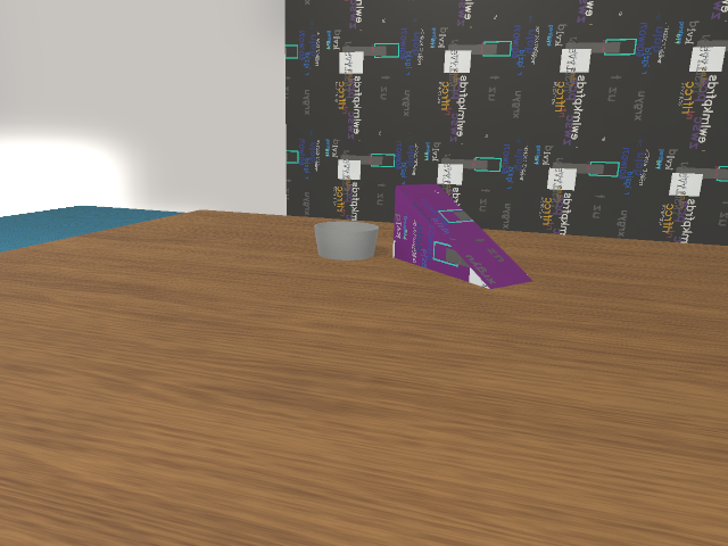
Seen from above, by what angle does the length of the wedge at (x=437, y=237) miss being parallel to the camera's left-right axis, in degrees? 57°
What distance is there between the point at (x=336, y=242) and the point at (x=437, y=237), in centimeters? 8.6 centimeters
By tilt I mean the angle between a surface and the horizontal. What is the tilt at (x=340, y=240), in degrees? 81°
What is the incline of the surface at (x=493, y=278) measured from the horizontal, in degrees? 28°
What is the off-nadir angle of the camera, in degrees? 76°
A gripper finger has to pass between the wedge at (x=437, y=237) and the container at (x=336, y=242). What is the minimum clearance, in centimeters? 1.3 centimeters
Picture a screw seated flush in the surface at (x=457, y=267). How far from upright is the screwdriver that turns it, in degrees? 90°
